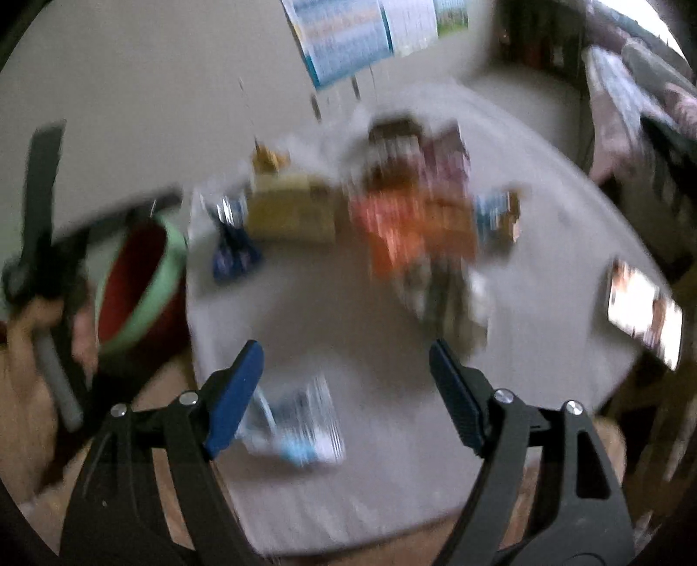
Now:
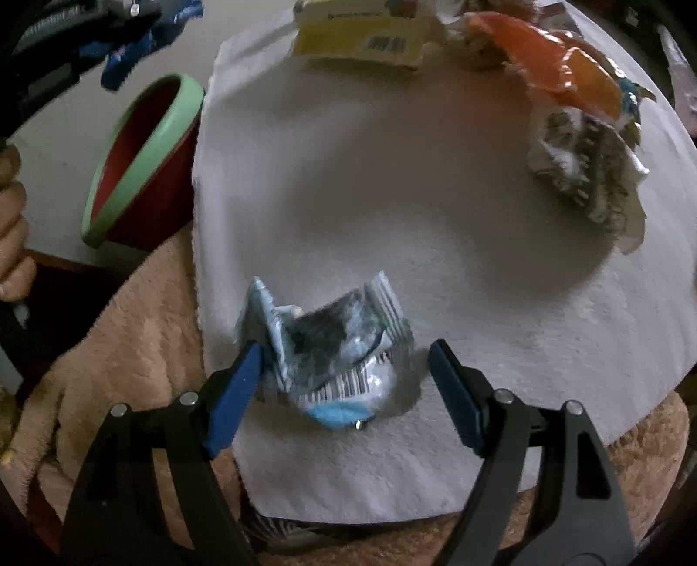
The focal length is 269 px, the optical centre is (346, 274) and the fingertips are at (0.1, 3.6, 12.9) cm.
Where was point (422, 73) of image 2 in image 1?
[334, 245]
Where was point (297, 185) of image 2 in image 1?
[258, 329]
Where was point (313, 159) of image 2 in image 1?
[267, 311]
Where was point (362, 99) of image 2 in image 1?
[296, 264]
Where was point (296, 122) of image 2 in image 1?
[254, 281]
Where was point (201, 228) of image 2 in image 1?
[198, 358]
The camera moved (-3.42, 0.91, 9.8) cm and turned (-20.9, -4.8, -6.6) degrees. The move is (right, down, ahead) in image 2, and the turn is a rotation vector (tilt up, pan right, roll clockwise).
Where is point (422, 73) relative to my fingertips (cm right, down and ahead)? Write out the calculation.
In image 1: (334, 245)
Lens distortion: too large to triangulate
Depth by eye: about 15.0 cm
Right of the camera: about 5.6 cm
Down from the camera: about -14.8 cm
From the fingertips = (right, down, depth) - fingertips = (5.6, -14.8, 15.0) - (0.1, 3.6, 12.9) = (5.5, -18.4, 2.1) cm
Between the fingers? no
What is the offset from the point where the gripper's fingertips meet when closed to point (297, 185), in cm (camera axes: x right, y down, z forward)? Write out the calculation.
In image 1: (258, 329)
Lens distortion: too large to triangulate
Depth by eye: about 15.9 cm
Right of the camera: about -3.1 cm
Down from the camera: about -5.6 cm
From the fingertips = (right, down, depth) - fingertips = (-3.1, -5.6, 15.9) - (0.1, 3.6, 12.9) = (-3.2, -9.2, 3.0) cm
Between the fingers? no
